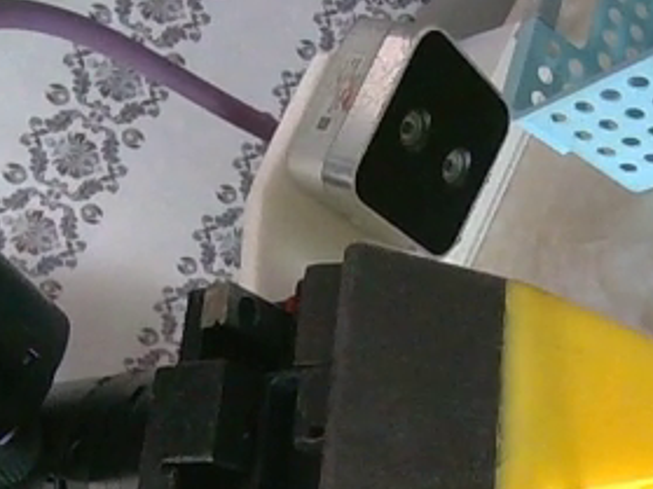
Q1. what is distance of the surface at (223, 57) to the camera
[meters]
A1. 0.676

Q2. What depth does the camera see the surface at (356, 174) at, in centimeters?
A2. 19.9

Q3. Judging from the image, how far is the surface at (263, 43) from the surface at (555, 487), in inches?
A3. 23.3

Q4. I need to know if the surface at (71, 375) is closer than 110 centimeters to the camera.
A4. Yes

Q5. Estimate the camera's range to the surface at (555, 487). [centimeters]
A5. 12.6

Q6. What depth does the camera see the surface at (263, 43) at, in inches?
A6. 27.0

